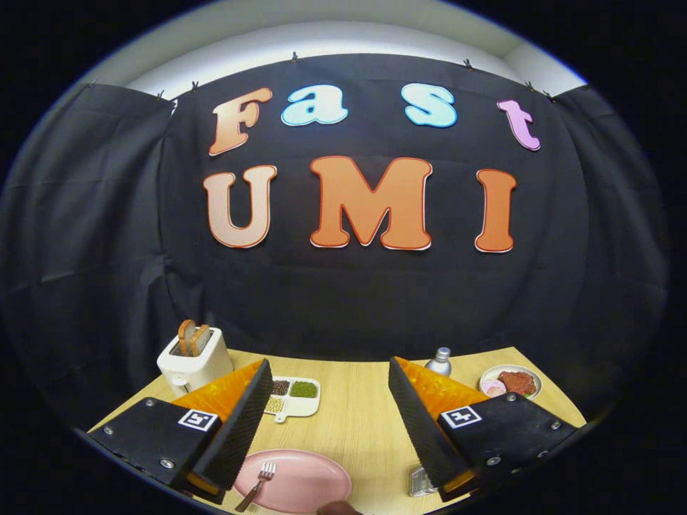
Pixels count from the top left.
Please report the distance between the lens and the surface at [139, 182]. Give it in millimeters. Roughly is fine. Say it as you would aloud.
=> Six hundred sixty-four millimetres.
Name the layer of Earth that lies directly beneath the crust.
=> The mantle
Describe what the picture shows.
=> A two-jawed gripper reaches over a wooden table with a toaster, a pink plate with a fork, and dishes of food, in front of a black curtain with colourful letters on it.
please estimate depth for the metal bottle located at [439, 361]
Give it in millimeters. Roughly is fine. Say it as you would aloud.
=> Three hundred ninety-two millimetres.
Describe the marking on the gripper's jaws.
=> Black-and-white square marker tags
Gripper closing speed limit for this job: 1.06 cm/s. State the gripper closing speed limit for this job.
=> 1.06 cm/s
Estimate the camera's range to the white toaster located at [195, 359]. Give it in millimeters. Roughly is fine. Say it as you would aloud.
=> Three hundred seventy millimetres.
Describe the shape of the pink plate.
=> Oval
